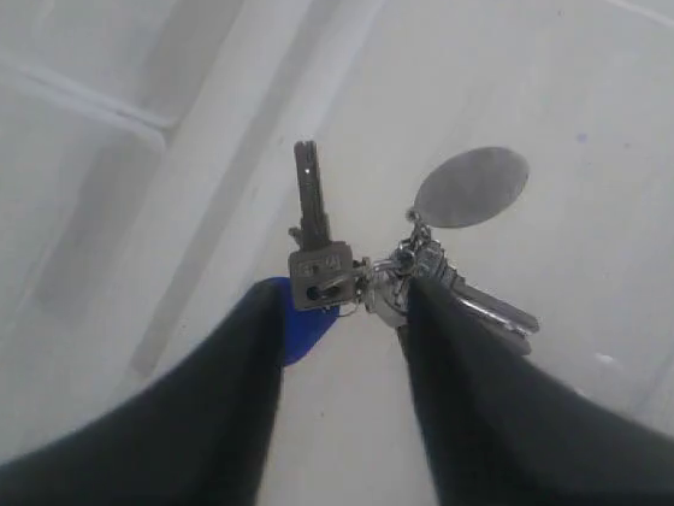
Q: What's the straight distance from the spot at pixel x=342, y=448 over to the spot at pixel x=136, y=111? Use inches. Leave out the unit.
A: 8.7
Q: closest to cam between the spot at pixel x=88, y=376 and the grey tag? Write unknown for anything that's not in the picture.
A: grey tag
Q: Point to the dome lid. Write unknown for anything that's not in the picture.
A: unknown
